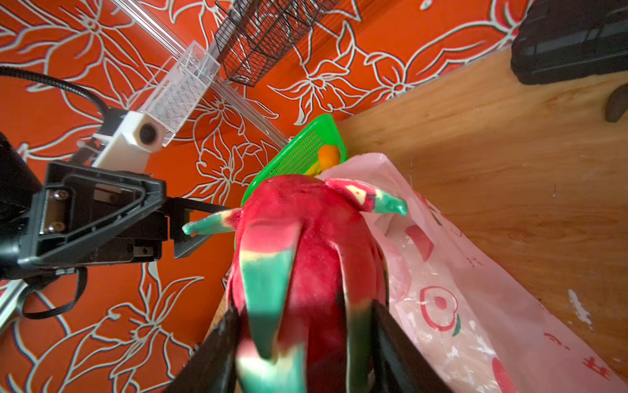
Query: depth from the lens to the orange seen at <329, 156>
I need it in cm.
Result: roughly 51.4 cm
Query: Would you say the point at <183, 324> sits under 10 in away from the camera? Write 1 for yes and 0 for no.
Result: 0
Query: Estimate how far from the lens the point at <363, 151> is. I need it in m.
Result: roughly 0.552 m
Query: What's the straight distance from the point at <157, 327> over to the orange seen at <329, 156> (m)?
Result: roughly 0.647 m
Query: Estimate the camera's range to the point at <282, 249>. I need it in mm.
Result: roughly 81 mm
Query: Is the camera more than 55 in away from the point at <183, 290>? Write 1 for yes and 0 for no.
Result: 0
